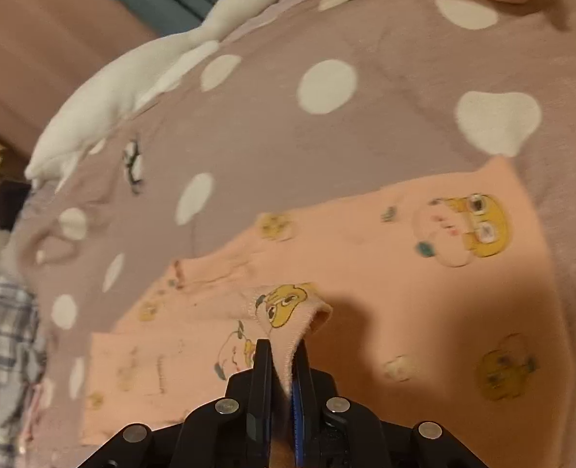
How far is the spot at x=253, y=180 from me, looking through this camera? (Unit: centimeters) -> 29
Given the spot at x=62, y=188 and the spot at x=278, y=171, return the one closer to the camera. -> spot at x=278, y=171
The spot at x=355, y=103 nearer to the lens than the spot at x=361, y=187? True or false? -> False
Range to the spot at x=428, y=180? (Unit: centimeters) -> 16
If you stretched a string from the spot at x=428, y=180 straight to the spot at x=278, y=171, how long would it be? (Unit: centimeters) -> 15
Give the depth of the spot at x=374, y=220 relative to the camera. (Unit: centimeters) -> 17
